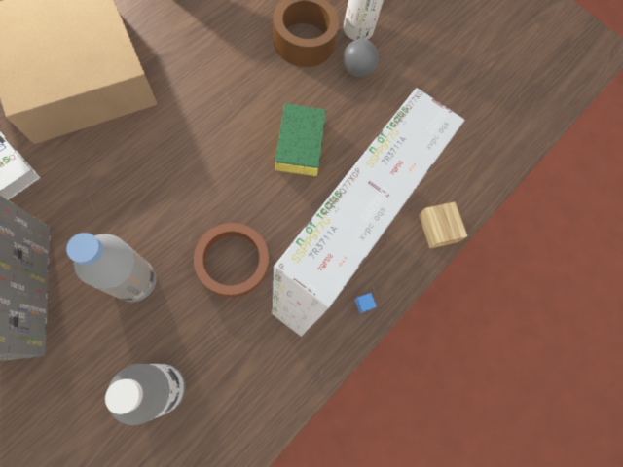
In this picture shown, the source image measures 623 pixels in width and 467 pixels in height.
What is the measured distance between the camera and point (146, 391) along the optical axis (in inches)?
16.62

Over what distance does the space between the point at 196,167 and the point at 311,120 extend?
0.188m

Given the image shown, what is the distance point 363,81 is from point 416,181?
0.429 meters

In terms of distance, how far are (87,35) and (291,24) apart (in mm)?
319

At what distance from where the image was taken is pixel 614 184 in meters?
1.419

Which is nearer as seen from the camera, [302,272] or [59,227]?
[302,272]

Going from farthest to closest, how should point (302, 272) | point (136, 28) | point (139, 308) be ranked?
point (136, 28) → point (139, 308) → point (302, 272)

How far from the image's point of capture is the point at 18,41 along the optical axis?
59.3cm

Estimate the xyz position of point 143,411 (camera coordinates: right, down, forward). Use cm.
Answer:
(-16.6, 17.6, 42.3)

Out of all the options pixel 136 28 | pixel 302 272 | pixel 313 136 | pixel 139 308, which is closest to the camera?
pixel 302 272

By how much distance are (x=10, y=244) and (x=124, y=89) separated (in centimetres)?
25.8

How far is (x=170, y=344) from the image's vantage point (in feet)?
1.841

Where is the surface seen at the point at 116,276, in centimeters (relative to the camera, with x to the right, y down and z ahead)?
(-21.1, 4.7, 46.3)

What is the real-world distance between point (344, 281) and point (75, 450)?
0.434 meters

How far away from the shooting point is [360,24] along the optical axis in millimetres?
697

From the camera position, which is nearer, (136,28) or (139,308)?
(139,308)

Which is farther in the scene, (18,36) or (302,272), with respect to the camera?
(18,36)

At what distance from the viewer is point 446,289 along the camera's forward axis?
1.258 metres

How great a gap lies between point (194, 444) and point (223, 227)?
0.910 feet

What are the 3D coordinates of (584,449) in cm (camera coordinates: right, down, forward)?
(74.0, 58.4, 115.9)

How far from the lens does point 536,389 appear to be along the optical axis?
3.920 ft

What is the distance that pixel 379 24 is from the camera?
75.2 cm

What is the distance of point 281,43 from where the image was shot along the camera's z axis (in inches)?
26.79
